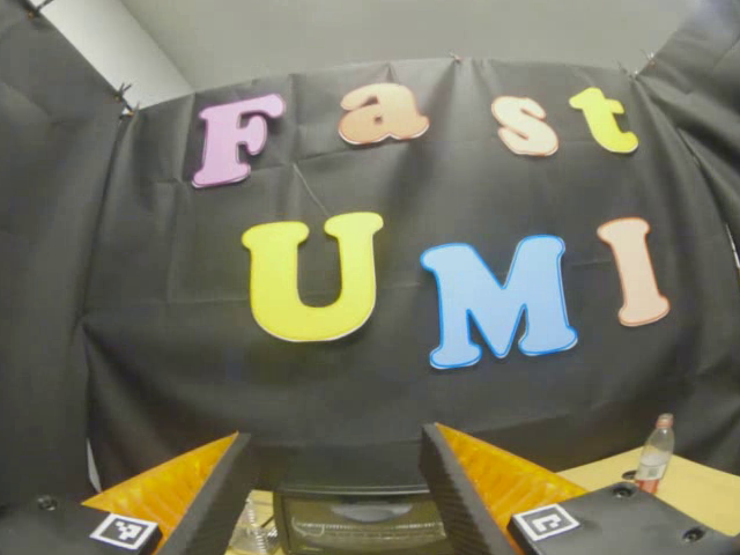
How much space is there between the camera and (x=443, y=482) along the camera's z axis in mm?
114

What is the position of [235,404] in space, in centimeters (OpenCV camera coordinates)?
(-32.2, 35.7, 81.6)

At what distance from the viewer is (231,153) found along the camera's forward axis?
40.48 inches

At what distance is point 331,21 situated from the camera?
6.917ft

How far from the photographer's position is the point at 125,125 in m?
1.09

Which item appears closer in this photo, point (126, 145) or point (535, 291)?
point (535, 291)

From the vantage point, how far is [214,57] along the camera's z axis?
2.39m

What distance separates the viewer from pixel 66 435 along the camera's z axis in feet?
2.07

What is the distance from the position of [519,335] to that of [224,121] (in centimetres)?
115.0

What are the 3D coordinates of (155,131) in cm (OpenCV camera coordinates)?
(-76.4, -60.6, 108.0)

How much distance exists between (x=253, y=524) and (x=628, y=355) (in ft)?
3.19

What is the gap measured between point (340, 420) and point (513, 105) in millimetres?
1139

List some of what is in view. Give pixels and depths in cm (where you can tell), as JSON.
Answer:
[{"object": "bottle", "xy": [656, 454]}, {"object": "oven", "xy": [362, 525], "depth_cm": 45.2}]

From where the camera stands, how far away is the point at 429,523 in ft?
1.42

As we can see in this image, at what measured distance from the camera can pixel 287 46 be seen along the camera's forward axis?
2.34 metres

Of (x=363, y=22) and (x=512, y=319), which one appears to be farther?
(x=363, y=22)

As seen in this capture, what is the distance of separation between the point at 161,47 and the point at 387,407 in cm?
341.4

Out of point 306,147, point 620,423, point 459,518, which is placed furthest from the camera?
point 306,147
